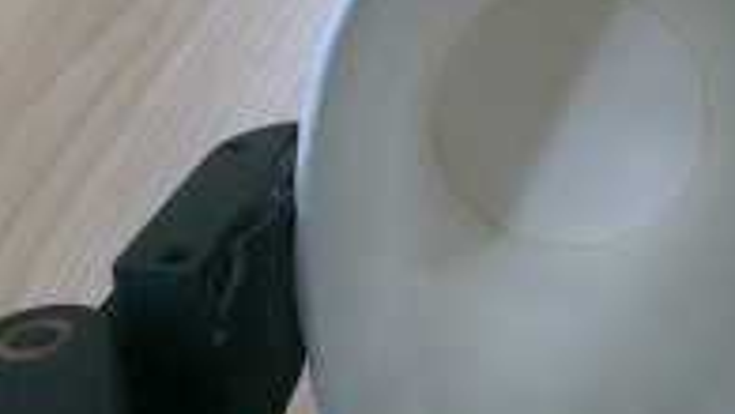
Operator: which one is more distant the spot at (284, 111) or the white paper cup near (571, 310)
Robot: the spot at (284, 111)
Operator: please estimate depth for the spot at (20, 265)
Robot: 8.5 inches
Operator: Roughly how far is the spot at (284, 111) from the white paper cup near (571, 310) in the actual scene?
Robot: 3.4 inches
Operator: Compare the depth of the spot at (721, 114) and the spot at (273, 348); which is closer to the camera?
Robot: the spot at (273, 348)
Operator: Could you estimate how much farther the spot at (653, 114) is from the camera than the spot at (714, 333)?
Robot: 1.8 inches
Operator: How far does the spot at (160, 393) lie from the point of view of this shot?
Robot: 3.2 inches
